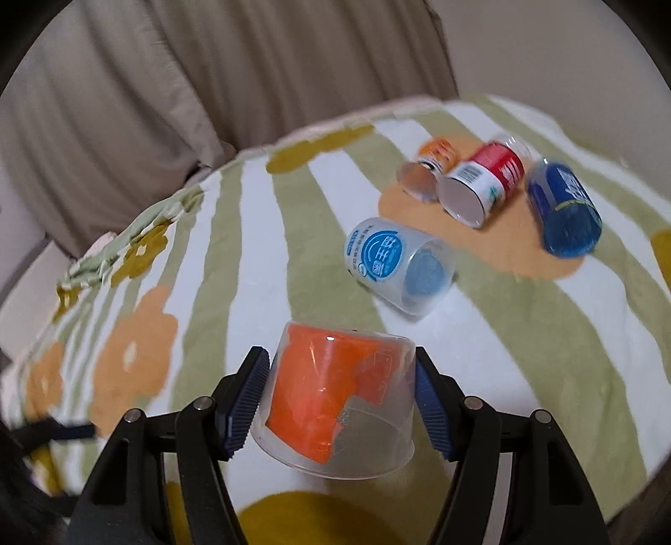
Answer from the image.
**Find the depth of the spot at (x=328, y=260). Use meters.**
0.26 m

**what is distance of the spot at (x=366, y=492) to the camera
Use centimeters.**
11 cm

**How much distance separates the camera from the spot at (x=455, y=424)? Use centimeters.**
7 cm

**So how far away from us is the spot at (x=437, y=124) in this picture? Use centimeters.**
34 cm

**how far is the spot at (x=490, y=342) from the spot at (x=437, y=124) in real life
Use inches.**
14 in

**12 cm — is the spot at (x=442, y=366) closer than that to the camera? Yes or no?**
No

